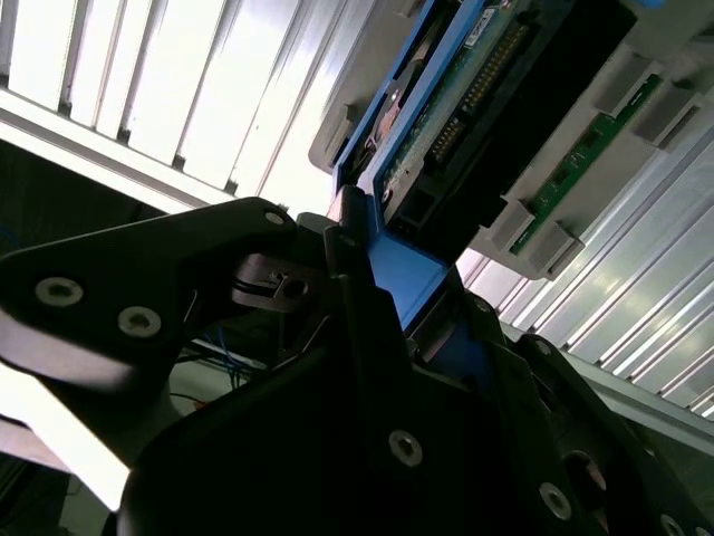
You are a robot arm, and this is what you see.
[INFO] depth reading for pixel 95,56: 27.9cm
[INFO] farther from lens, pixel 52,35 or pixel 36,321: pixel 52,35
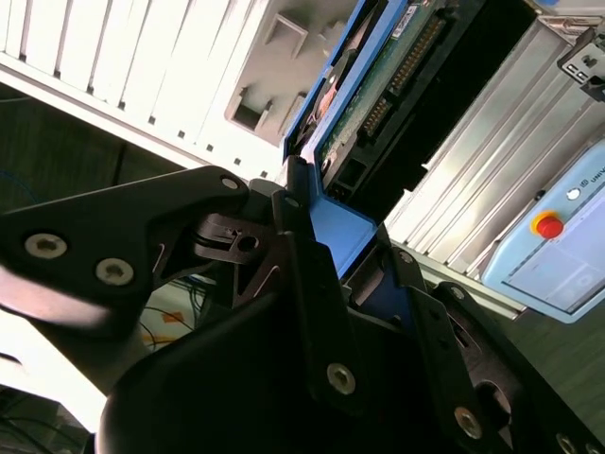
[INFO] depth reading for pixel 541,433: 8.3cm
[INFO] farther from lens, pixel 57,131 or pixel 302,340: pixel 57,131
